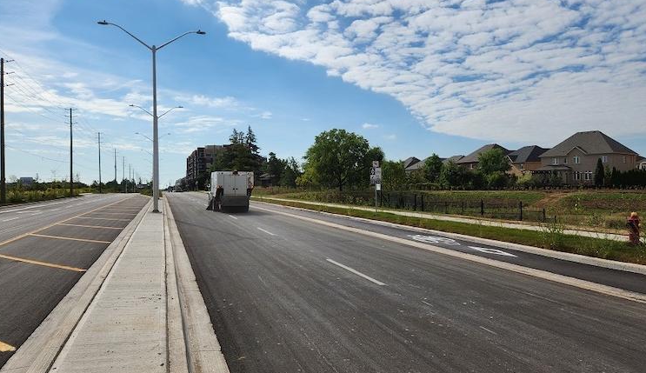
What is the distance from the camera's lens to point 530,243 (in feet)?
45.1

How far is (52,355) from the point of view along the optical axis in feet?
14.8

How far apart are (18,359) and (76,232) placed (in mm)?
13571

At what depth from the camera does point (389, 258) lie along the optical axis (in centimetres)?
1124

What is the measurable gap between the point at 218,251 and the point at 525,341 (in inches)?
346

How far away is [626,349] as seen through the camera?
5111mm

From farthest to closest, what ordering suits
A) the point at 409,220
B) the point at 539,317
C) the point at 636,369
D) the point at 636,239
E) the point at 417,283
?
the point at 409,220, the point at 636,239, the point at 417,283, the point at 539,317, the point at 636,369

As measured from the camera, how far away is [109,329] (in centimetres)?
516

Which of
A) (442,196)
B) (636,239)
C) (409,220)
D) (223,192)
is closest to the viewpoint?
(636,239)

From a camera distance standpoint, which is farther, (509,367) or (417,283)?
(417,283)

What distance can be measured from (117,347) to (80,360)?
1.31 ft

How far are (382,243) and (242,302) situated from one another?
325 inches

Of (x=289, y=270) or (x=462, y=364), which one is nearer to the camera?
(x=462, y=364)

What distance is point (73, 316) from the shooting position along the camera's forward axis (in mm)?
5934

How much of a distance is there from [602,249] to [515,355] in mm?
8525

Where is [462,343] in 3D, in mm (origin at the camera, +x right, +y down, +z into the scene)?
(1630, 1836, 5187)

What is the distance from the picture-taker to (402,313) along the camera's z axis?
636 centimetres

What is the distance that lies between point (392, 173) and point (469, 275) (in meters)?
66.1

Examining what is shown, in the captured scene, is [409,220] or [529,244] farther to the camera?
[409,220]

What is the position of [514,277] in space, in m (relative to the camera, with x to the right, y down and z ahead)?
(3.90, 1.87, 9.11)

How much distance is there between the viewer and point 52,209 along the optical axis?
34.2 meters

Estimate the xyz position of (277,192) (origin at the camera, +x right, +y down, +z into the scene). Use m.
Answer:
(-7.97, 1.09, 77.84)

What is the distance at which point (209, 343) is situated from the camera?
519cm
